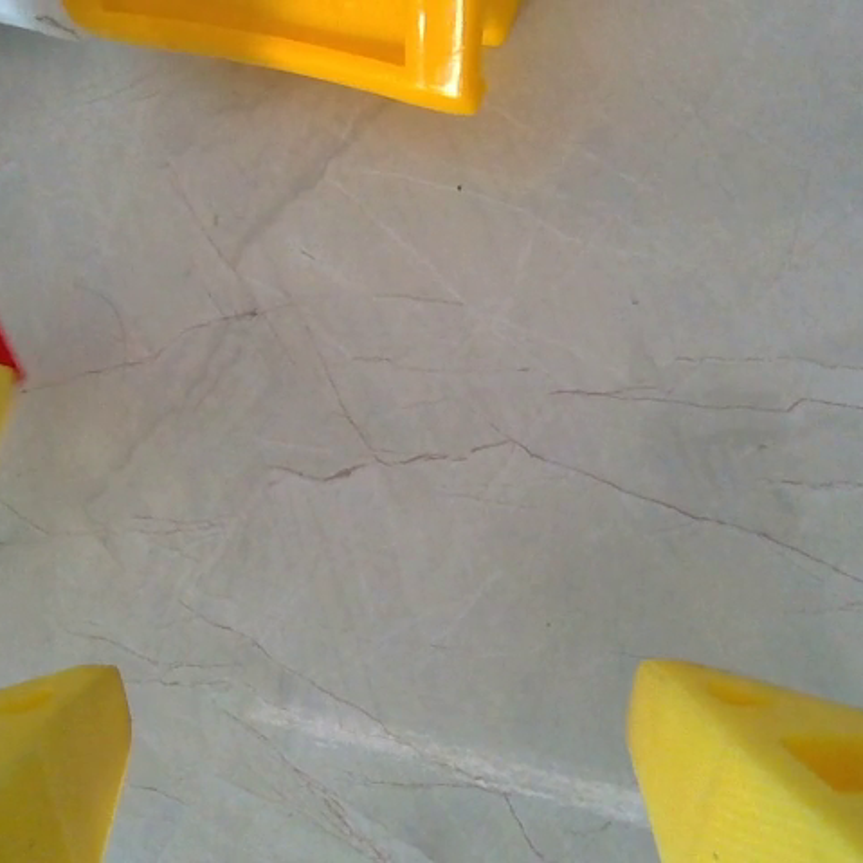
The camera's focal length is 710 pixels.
In my own camera frame, to point at the yellow bin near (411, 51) I have to go up.
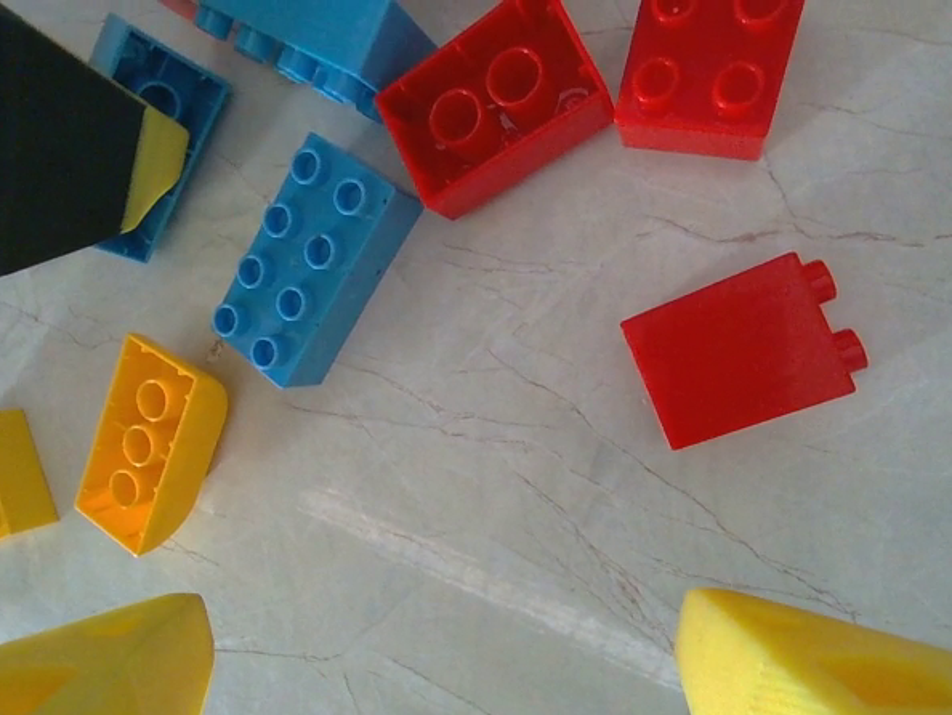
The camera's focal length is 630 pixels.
In my own camera frame, to point at the blue brick near (337, 223) I have to go up.
